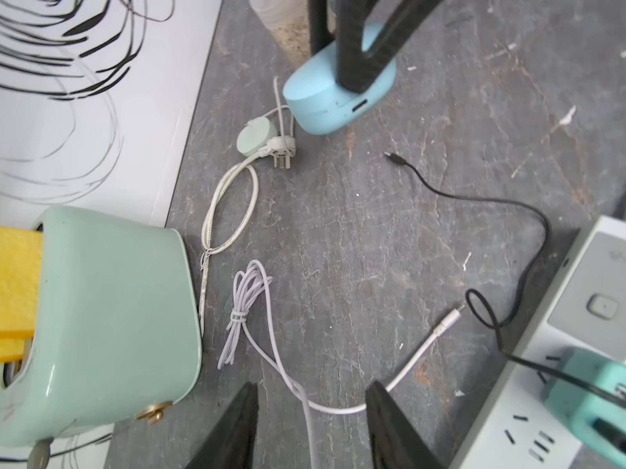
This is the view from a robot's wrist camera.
The power strip near (588,284) is less than 300 millimetres from camera, true? Write 1 for yes and 0 for no.
1
Need the closer of point (259,380) and the teal charger near (608,401) to the camera.
the teal charger near (608,401)
What distance is there between the teal charger near (608,401) and the power strip near (588,284)? No need to be exact. Don't use digits.
seventy-four millimetres
Check whether the distance from the camera to point (155,435) is below 160 millimetres. Write 1 for yes and 0 for no.
0
Verify: point (596,382) has smaller depth from the camera than point (45,268). Write 1 for yes and 0 for no.
1
